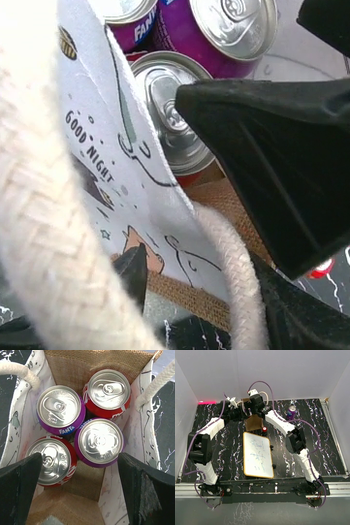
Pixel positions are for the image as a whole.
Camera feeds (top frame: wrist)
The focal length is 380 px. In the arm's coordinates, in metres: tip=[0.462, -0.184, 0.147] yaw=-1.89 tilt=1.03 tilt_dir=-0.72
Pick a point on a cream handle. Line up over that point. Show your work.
Cream handle: at (40, 238)
Spot straight below the gripper: (182, 257)
Offset right in the picture ≈ -0.068 m
Offset up in the picture ≈ 0.012 m
Picture right, in the arm's axes = (cos(yaw), sin(yaw)) = (cos(-1.89), sin(-1.89)) = (-0.314, -0.949)
Picture up, in the arm's axes = (-sin(yaw), cos(yaw)) = (0.949, -0.314)
Move = offset right × picture right + offset up × picture up = -0.068 × (-0.314, -0.949) + 0.012 × (0.949, -0.314) = (0.033, 0.061) m
New position = tip + move = (0.462, -0.184) + (0.033, 0.061) = (0.495, -0.123) m
Distance to move = √(0.033² + 0.061²) = 0.069 m
Lined up before moving (within 0.02 m)? 0.069 ≥ 0.02, so no
